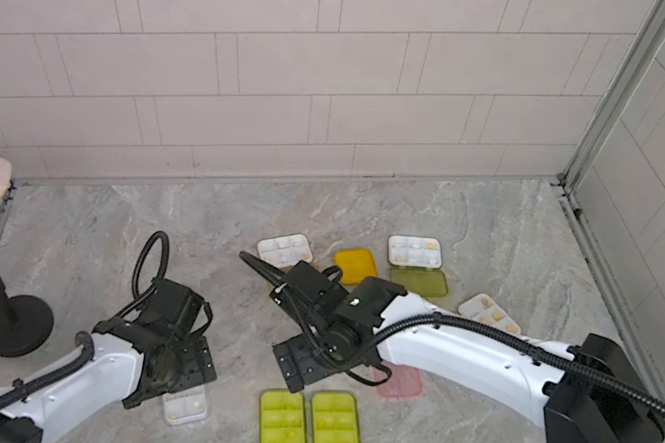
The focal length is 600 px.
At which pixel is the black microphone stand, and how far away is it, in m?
(20, 320), 1.013 m
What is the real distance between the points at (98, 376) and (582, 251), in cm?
95.8
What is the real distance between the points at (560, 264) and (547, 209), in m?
0.147
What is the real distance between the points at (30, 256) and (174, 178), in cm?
32.9
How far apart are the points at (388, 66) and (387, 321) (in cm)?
61.8
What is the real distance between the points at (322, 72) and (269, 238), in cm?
31.9
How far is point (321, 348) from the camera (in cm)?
64.8
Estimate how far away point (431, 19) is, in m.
1.001
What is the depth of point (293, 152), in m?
1.214
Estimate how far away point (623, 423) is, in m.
0.500
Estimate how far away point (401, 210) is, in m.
1.187
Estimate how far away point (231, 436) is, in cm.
88.9
